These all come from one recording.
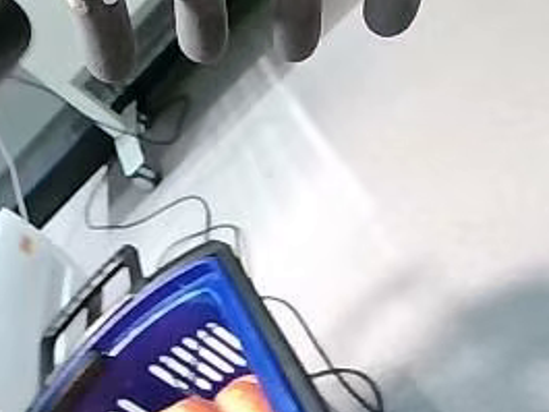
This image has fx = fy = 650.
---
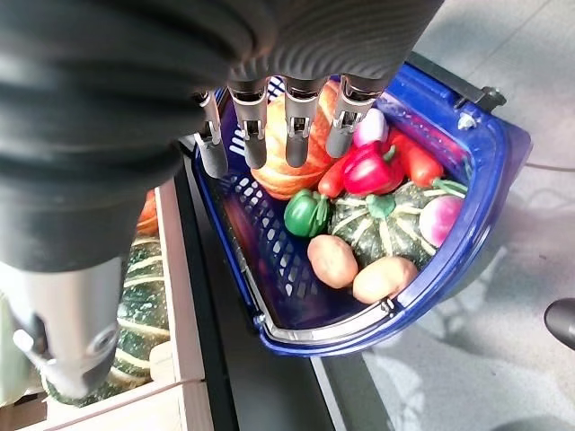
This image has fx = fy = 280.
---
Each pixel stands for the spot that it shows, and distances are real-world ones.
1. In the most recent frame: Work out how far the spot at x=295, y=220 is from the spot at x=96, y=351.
42 cm
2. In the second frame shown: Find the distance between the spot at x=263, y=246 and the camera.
44 cm
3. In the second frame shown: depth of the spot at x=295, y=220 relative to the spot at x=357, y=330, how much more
22 cm
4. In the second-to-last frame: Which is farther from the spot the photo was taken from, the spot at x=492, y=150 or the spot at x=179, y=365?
the spot at x=492, y=150
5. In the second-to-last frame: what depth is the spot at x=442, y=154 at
100 cm
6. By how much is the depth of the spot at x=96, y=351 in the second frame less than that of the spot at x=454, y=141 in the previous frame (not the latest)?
93 cm
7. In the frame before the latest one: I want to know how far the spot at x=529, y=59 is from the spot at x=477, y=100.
9 cm
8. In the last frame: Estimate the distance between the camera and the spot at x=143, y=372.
32 cm
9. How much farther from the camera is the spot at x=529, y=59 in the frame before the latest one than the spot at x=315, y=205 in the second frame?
51 cm
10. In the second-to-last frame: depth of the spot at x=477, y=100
102 cm
